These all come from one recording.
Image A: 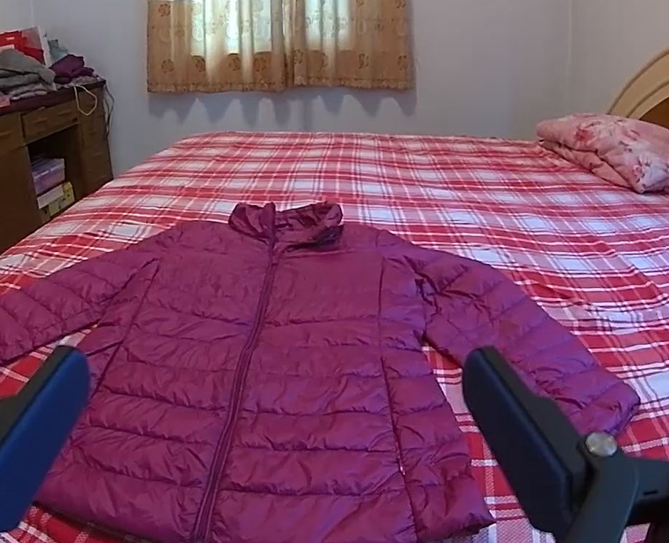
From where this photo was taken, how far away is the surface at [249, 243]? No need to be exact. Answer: 70 cm
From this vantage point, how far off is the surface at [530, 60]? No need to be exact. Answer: 215 cm
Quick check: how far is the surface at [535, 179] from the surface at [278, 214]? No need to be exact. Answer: 72 cm
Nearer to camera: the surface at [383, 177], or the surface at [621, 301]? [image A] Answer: the surface at [621, 301]
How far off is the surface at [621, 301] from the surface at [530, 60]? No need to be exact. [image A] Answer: 210 cm
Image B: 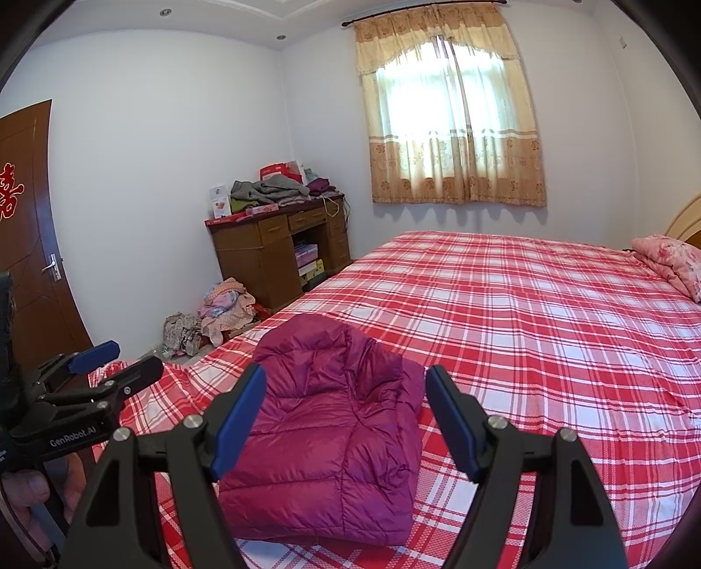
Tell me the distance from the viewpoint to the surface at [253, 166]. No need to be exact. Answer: 211 cm
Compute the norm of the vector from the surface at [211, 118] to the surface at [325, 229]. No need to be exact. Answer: 142 cm
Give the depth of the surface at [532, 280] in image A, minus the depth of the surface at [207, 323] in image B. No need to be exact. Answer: -102 cm
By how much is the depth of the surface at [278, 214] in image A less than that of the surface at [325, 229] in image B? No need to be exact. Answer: 147 cm
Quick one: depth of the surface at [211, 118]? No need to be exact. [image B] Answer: 163 cm
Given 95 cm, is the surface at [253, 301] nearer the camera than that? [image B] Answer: no
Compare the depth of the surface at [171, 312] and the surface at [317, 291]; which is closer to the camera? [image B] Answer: the surface at [317, 291]
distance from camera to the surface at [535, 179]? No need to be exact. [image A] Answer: 110 cm
